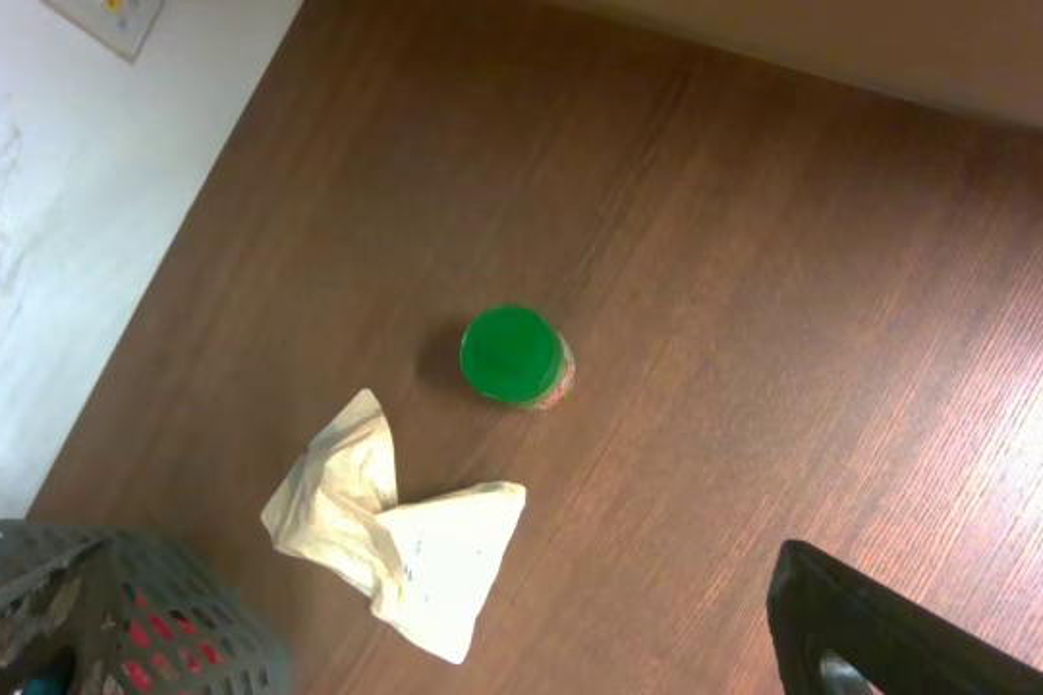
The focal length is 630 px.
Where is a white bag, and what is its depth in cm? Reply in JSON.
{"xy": [414, 553], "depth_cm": 45.4}
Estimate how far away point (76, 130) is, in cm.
53.9
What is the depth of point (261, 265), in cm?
62.1
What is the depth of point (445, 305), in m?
0.539
